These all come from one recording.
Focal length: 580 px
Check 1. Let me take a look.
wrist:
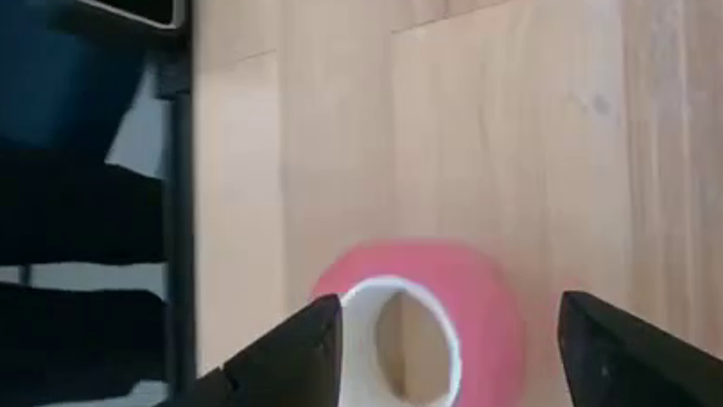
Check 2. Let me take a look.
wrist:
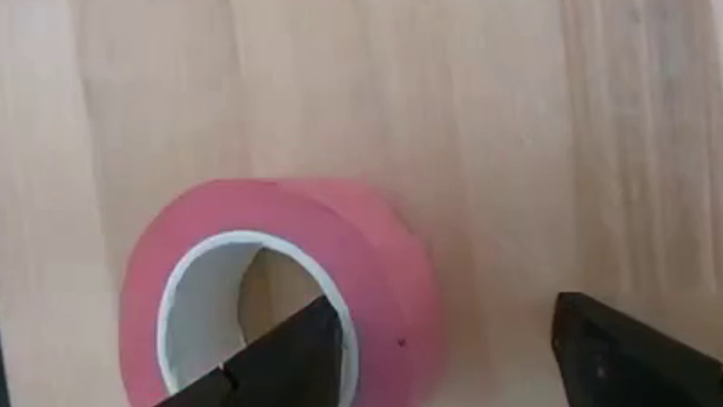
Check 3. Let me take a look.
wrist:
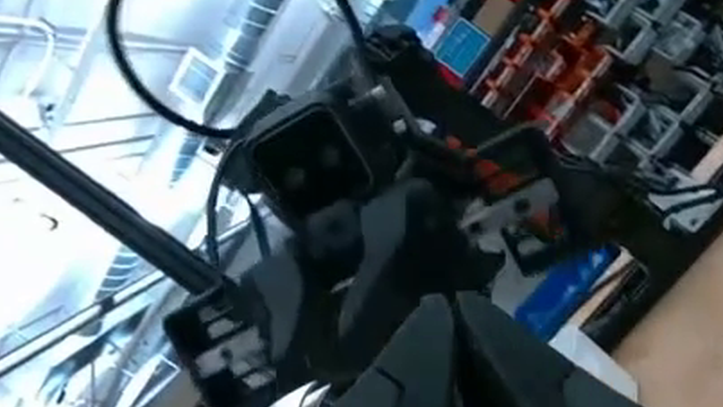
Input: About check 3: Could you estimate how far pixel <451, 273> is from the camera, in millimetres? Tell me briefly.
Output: The scene depth at pixel <451, 273> is 219 millimetres.
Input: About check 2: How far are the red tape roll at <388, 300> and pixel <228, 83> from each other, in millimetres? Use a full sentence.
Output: The Euclidean distance from the red tape roll at <388, 300> to pixel <228, 83> measures 66 millimetres.
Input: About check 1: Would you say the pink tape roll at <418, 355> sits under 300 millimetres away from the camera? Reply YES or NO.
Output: YES
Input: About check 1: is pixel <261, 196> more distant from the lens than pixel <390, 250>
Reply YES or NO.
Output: YES
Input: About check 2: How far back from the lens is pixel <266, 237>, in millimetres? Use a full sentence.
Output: The distance from the camera to pixel <266, 237> comes out to 103 millimetres.
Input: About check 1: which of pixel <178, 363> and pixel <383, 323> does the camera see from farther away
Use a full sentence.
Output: Of pixel <178, 363> and pixel <383, 323>, the camera is farther from pixel <178, 363>.
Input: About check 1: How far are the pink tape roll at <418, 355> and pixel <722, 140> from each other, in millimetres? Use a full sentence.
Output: A straight line from the pink tape roll at <418, 355> to pixel <722, 140> would be 100 millimetres long.
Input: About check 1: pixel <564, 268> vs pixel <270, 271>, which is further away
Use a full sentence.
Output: Between pixel <564, 268> and pixel <270, 271>, the object deeper in the scene is pixel <270, 271>.
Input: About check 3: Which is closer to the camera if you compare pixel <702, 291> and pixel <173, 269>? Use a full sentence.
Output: Of the two, pixel <702, 291> and pixel <173, 269>, the one nearest the camera is pixel <702, 291>.
